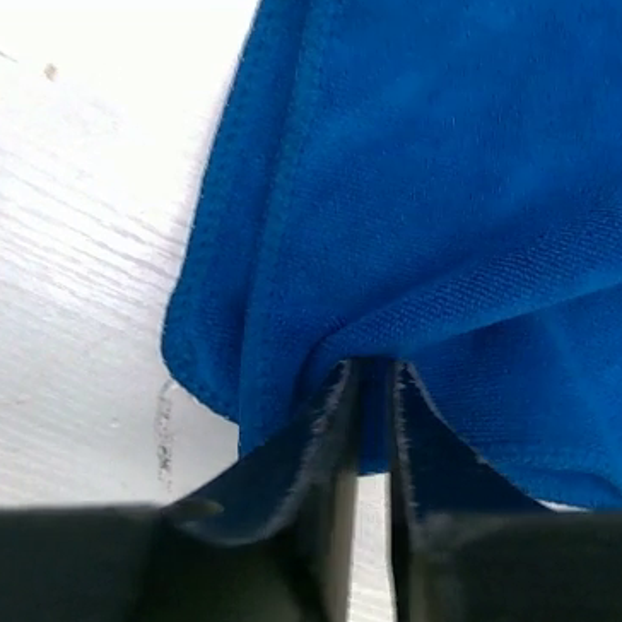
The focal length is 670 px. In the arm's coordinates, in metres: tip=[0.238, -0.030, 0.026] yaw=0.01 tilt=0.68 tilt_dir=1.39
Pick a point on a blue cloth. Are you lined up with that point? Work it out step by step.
Blue cloth: pixel (556, 151)
Where the gripper would land if it went straight down: (372, 360)
Error right in the image ≈ 0.044 m
Error up in the image ≈ 0.049 m
Image right, in the arm's axes = (cos(yaw), sin(yaw)) = (cos(0.01), sin(0.01)) = (1.000, 0.010)
Image up, in the arm's axes = (-sin(yaw), cos(yaw)) = (-0.010, 1.000)
Move = error right * image right + error up * image up = 0.044 * (1.000, 0.010) + 0.049 * (-0.010, 1.000) = (0.044, 0.049) m
Goal = tip + move = (0.238, -0.030) + (0.044, 0.049) = (0.282, 0.019) m
Length of the move = sqrt(0.044^2 + 0.049^2) = 0.066 m
Lined up (within 0.02 m)? 0.066 >= 0.02, so no
